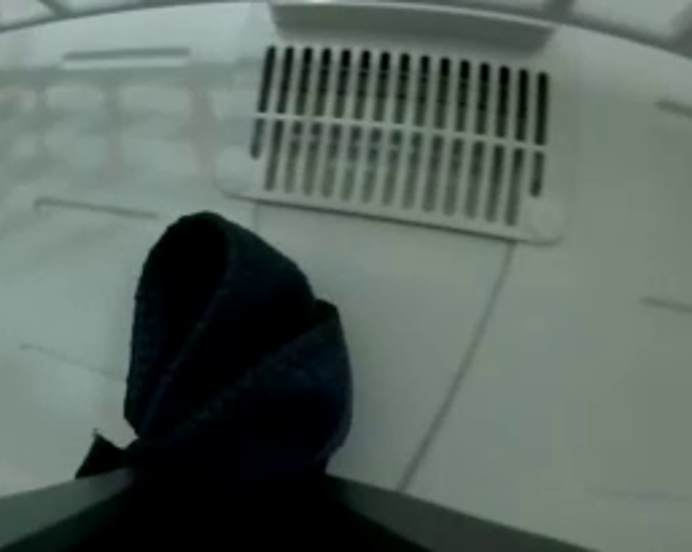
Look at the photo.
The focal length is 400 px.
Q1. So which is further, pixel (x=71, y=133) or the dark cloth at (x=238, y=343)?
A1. That would be pixel (x=71, y=133).

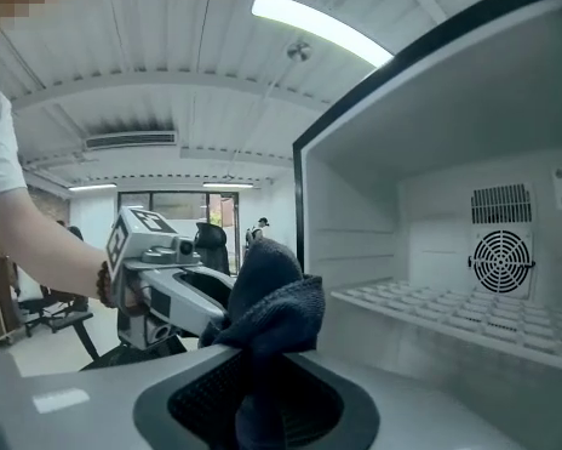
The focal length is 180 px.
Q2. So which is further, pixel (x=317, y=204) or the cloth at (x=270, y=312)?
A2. That would be pixel (x=317, y=204).

